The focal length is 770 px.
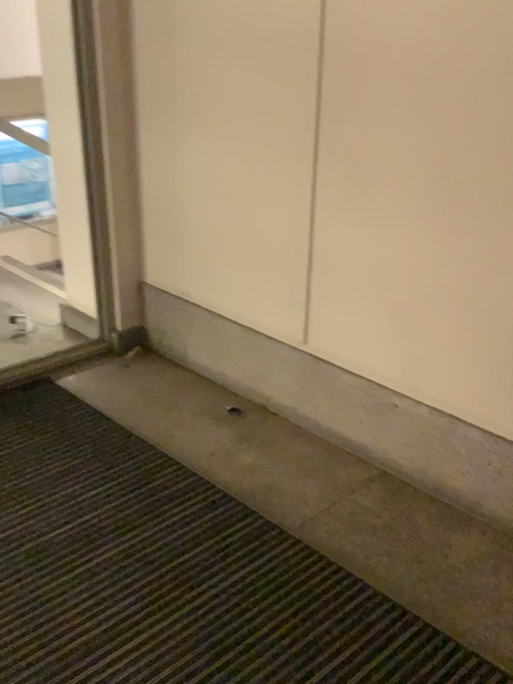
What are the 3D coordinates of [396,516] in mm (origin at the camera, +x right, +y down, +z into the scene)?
(427, 533, 2344)

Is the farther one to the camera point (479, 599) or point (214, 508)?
point (214, 508)

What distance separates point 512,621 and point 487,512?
0.43m

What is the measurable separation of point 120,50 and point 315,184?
1.02 m

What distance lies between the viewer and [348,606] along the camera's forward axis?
1.99 metres

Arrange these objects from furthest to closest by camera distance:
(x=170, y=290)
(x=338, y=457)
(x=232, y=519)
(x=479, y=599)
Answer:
(x=170, y=290)
(x=338, y=457)
(x=232, y=519)
(x=479, y=599)

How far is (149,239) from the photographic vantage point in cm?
323

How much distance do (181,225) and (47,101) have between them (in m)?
0.85

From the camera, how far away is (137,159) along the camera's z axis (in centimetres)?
311

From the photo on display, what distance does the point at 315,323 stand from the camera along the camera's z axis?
8.74 ft

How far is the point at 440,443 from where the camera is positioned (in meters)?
2.38

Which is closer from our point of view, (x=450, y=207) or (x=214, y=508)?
(x=450, y=207)

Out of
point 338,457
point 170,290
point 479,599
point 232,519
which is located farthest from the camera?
point 170,290

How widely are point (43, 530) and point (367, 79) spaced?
161 centimetres

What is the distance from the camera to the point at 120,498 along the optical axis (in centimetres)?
243

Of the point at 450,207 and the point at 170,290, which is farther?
the point at 170,290

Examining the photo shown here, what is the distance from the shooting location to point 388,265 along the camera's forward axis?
236cm

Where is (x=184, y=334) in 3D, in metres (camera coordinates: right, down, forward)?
(-0.30, -0.03, 3.20)

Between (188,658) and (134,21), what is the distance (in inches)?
87.1

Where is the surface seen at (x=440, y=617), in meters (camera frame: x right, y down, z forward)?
(0.47, 0.71, 1.96)

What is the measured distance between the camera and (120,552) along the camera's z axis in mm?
2188

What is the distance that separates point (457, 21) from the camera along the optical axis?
1965mm

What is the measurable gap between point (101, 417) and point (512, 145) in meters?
1.72
